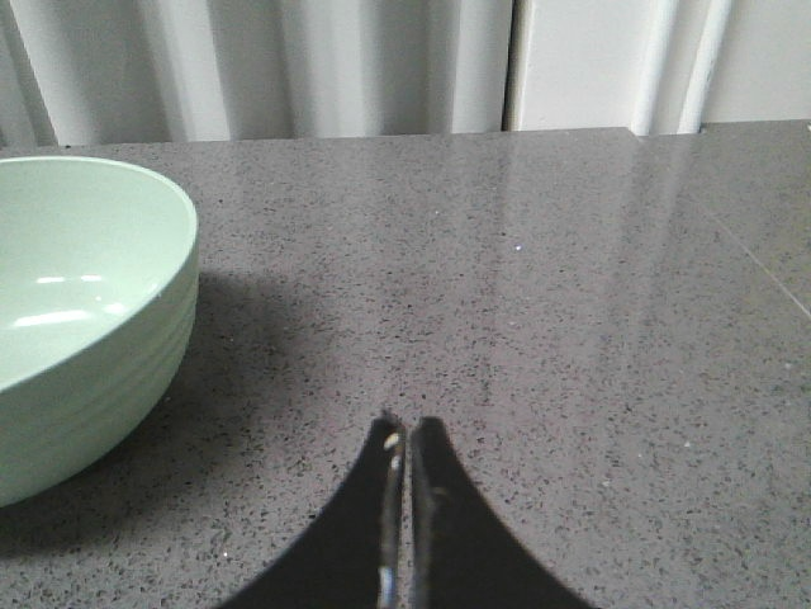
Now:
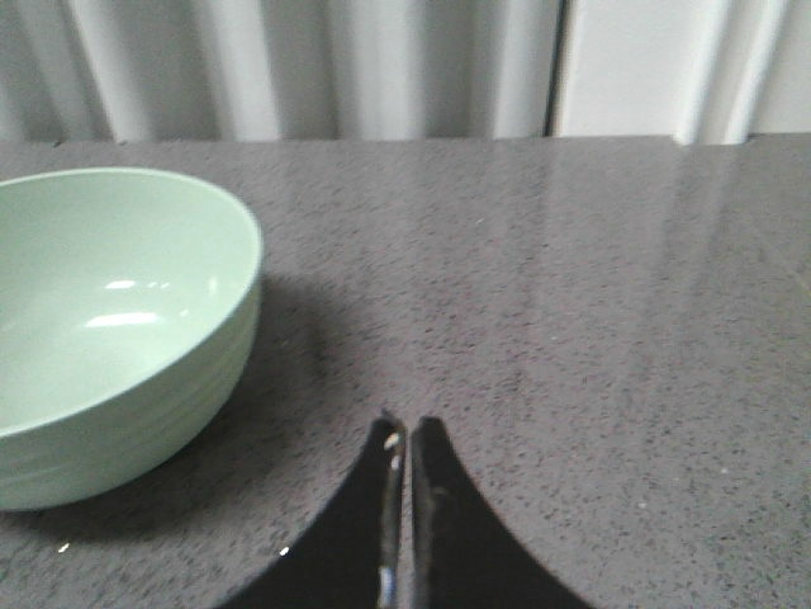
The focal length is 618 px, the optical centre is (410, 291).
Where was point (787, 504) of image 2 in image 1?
[752, 474]
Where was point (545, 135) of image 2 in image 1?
[502, 129]
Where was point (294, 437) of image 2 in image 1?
[240, 432]
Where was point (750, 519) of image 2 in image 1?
[716, 491]
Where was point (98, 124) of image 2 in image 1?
[40, 131]
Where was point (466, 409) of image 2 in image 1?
[423, 396]
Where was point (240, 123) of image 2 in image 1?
[190, 125]
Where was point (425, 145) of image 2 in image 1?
[381, 141]
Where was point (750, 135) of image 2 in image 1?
[703, 125]
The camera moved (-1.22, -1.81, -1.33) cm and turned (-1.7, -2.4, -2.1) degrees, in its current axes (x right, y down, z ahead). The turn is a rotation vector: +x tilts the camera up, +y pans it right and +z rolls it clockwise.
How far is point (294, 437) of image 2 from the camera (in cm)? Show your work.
Same point in image 1: (240, 432)
Lens distortion: small
Corrected for the turn = (240, 432) rotated by (1.7, 2.4, 2.1) degrees = (264, 406)
Disparity in y = 406 − 437 = -31 px
Pixels from centre = 406 − 291 = 115 px
Depth = (focal length × move down − pixels from centre × move ahead) ÷ disparity = (618 × (-1.81) − 115 × (-1.33)) ÷ (-31) = (-1118.58 − (-152.95)) ÷ (-31) = -965.63 ÷ (-31) = 31.1 cm
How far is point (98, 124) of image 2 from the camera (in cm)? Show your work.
Same point in image 1: (40, 131)
Lens distortion: small
Corrected for the turn = (40, 131) rotated by (1.7, 2.4, 2.1) degrees = (78, 102)
Disparity in y = 102 − 124 = -22 px
Pixels from centre = 102 − 291 = -189 px
Depth = (focal length × move down − pixels from centre × move ahead) ÷ disparity = (618 × (-1.81) − (-189) × (-1.33)) ÷ (-22) = (-1118.58 − 251.37) ÷ (-22) = -1369.95 ÷ (-22) = 62.3 cm
